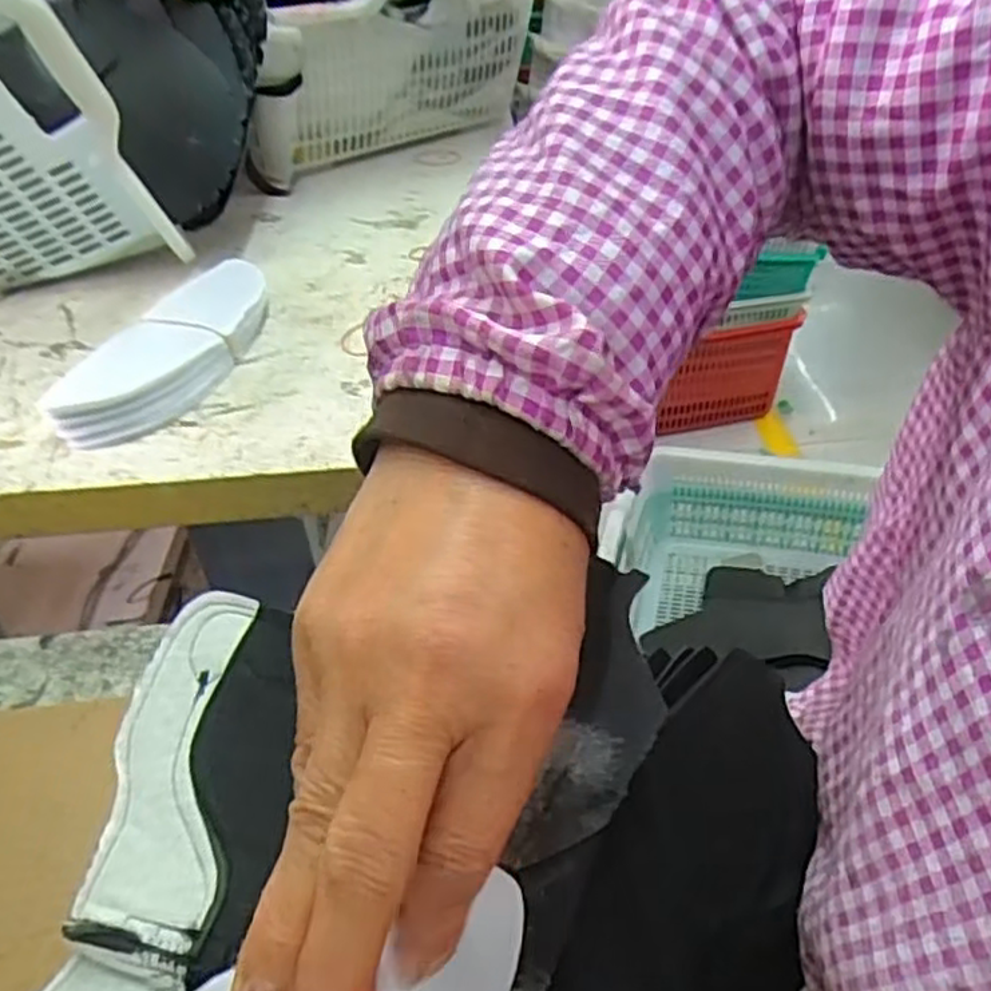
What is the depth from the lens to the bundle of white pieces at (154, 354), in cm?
63.4
